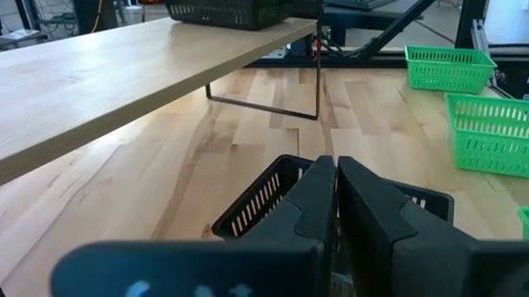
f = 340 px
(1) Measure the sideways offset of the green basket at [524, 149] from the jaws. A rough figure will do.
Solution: Right 22 centimetres.
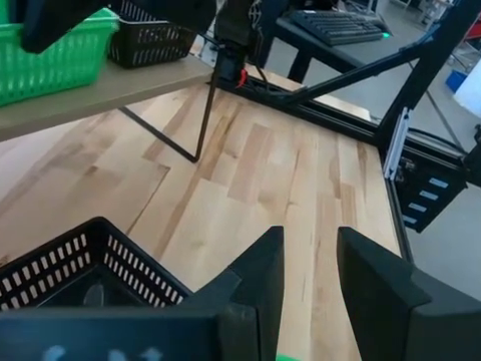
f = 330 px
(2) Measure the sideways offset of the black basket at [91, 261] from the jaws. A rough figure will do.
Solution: Left 20 centimetres.
